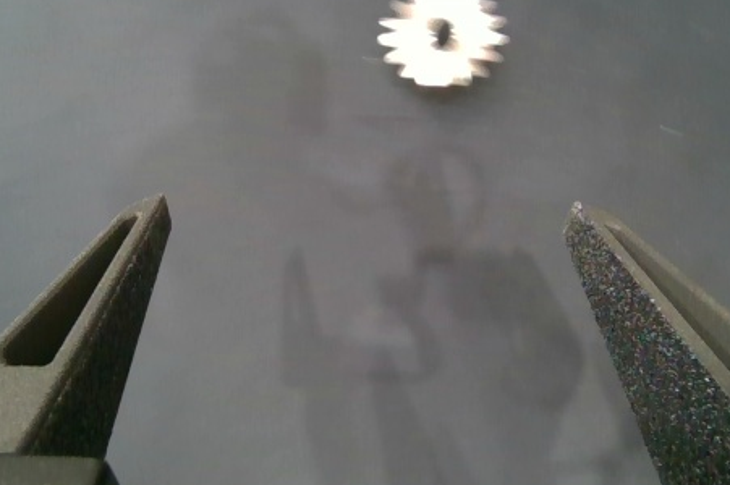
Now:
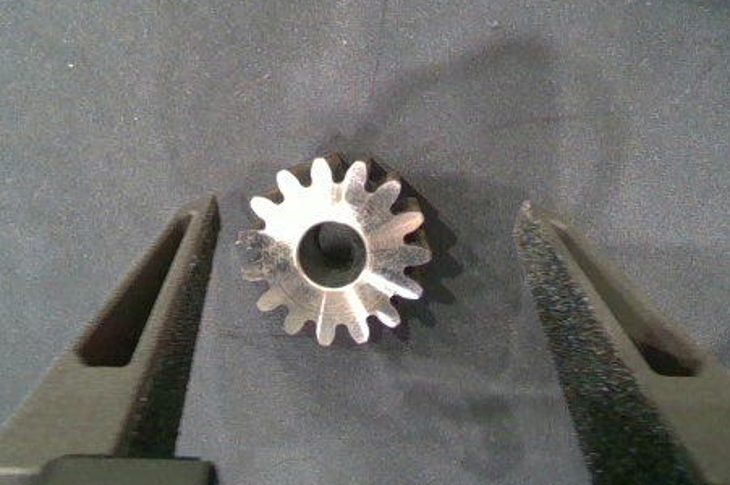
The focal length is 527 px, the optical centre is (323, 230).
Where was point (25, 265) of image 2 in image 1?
[244, 65]
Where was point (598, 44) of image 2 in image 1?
out of view
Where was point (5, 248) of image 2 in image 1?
[235, 54]
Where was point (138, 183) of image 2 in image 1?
[325, 21]
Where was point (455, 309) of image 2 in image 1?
[505, 108]
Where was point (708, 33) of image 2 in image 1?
out of view
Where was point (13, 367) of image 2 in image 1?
[219, 130]
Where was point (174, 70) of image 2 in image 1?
out of view
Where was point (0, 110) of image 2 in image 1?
out of view
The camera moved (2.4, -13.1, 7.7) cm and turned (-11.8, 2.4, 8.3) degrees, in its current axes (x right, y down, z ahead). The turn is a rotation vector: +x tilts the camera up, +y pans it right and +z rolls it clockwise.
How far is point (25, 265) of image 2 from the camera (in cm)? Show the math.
Match in image 1: (244, 65)
Lens distortion: small
Without the rotation = (244, 65) rotated by (11.8, -2.4, -8.3) degrees = (179, -49)
Disparity in y = -49 - 265 = -314 px
Pixels from centre = -49 - 230 = -279 px
Depth = (focal length × move down - pixels from centre × move ahead) / disparity = (527 × (-13.1) - (-279) × 7.7) / (-314) = (-6903.7 - (-2148.3)) / (-314) = -4755.4 / (-314) = 15.1 cm
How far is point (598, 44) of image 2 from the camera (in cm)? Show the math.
Match in image 1: out of view, so can't triangulate
Depth by eye ≈ 12.3 cm
